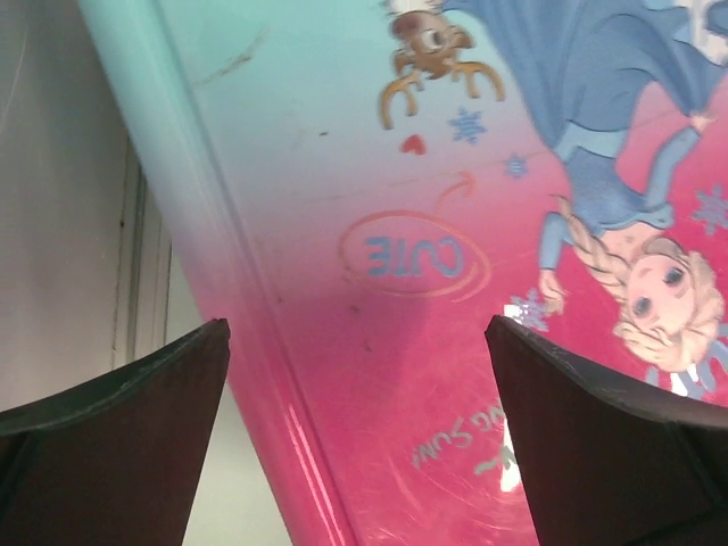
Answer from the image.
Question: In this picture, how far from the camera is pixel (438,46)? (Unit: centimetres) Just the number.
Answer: 17.6

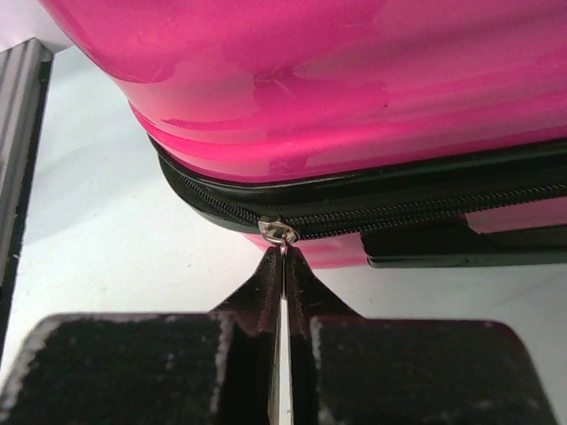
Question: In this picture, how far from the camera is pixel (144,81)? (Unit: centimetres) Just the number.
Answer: 8.9

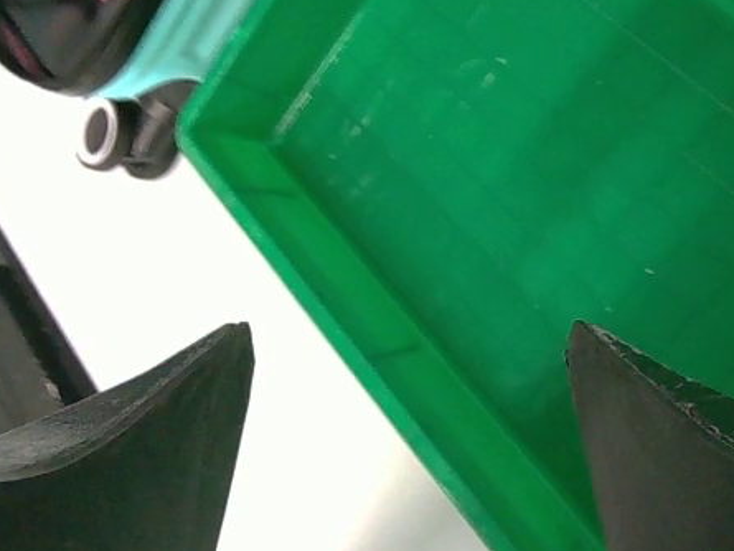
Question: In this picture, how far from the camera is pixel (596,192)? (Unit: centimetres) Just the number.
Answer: 30.8

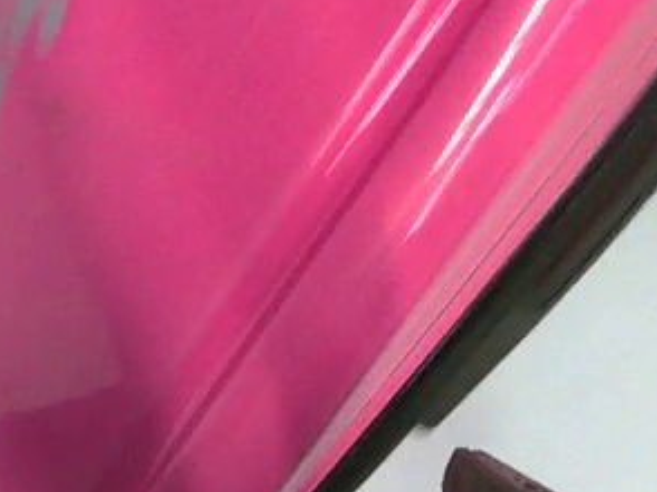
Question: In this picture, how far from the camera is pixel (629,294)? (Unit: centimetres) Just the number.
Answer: 34.5

